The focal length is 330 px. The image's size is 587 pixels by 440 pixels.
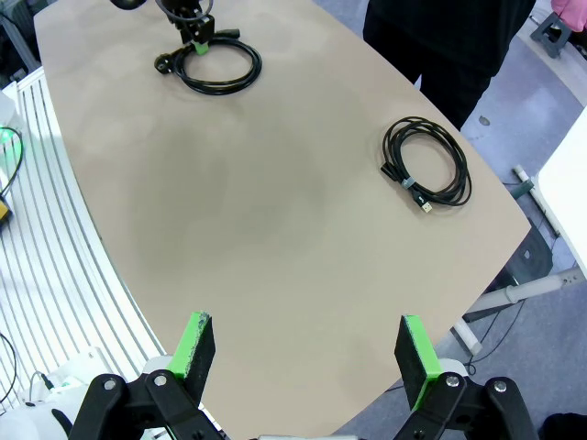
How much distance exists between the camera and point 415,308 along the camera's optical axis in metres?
0.433

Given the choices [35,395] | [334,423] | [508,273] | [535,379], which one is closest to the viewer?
[334,423]

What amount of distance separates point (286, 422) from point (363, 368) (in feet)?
0.402

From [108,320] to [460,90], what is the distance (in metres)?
0.901

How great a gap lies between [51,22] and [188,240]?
75.7 centimetres

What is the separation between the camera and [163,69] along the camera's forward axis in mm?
509

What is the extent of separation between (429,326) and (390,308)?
6.7 cm

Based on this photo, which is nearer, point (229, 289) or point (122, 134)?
point (229, 289)

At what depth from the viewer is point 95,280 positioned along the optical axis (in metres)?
0.533

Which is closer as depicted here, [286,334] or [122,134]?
[286,334]

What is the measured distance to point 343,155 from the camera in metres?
0.499

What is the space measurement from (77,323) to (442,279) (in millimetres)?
634

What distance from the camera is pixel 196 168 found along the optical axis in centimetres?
46.8

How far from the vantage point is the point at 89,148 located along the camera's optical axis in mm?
461

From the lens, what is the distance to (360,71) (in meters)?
0.566

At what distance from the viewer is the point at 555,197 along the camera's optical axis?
0.538m

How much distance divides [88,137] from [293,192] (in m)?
0.363

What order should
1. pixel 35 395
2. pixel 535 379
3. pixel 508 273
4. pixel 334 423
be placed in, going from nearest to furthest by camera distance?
pixel 334 423
pixel 35 395
pixel 508 273
pixel 535 379

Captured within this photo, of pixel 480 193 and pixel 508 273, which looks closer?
pixel 480 193

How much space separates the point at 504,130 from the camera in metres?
1.750

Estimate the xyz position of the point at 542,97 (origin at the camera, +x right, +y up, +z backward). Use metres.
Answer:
(1.994, 1.043, -1.950)

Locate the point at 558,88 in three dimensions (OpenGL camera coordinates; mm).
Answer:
(2350, 1239, -2045)

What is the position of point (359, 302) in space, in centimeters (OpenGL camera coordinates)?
(8.7, -10.1, -42.9)
